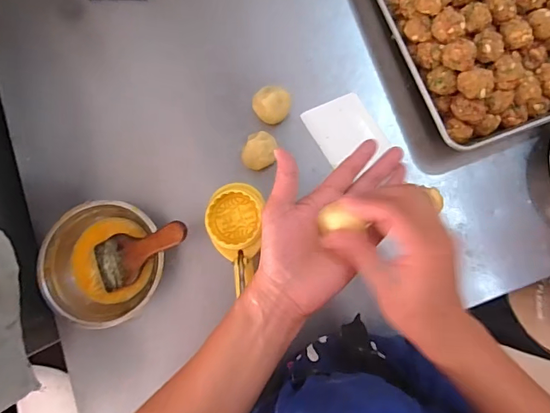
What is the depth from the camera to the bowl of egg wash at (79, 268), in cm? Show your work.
Edge pixels: (37, 264), (163, 264)
Actual size across the view ≈ 18.2 cm
Size in pixels = 163 − 37 = 126 px
Focal length ≈ 420 px
Depth = focal length × actual size / size in pixels = 420 × 18.2 / 126 = 60.7 cm
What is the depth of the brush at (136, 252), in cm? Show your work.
Edge pixels: (97, 267), (187, 231)
Actual size across the view ≈ 13.6 cm
Size in pixels = √((187 − 97)² + (267 − 231)²) = 97 px
Depth = focal length × actual size / size in pixels = 420 × 13.6 / 97 = 58.9 cm
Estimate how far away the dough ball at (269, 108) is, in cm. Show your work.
Edge pixels: (271, 85), (271, 125)
Actual size across the view ≈ 6.2 cm
Size in pixels = 125 − 85 = 40 px
Depth = focal length × actual size / size in pixels = 420 × 6.2 / 40 = 65.1 cm
